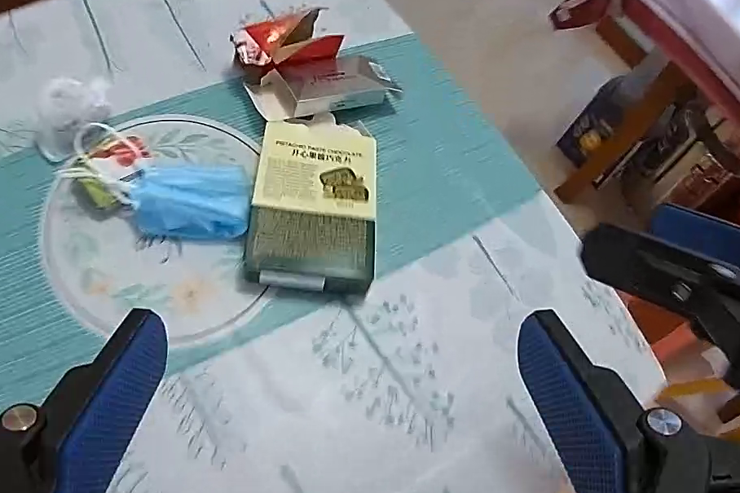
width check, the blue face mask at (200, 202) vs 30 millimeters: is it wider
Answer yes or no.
yes
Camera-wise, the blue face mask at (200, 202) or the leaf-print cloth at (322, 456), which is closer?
the leaf-print cloth
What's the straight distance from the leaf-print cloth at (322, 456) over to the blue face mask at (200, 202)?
195 millimeters
